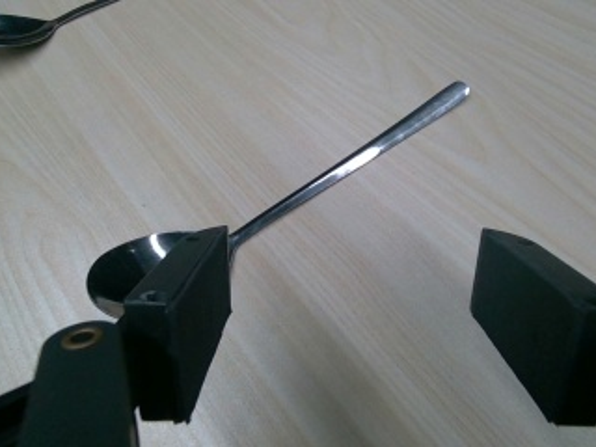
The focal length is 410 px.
I want to know how far the point at (161,140) is from the point at (166,176).
(A) 8.9 centimeters (B) 2.0 centimeters (C) 4.3 centimeters (D) 18.6 centimeters
B
What is the distance between the camera and the point at (479,69)?
(A) 9.0 centimeters (B) 30.2 centimeters (C) 13.4 centimeters (D) 20.2 centimeters
D
From the camera's point of view, is the point at (533,265) or the point at (161,140) farther away?
(A) the point at (533,265) (B) the point at (161,140)
B
Is it more than 10 centimeters from the camera to the point at (121,51)?
(A) Yes (B) No
A
38 centimeters — is the point at (8,209) closer than that to the camera?
(A) No (B) Yes
B
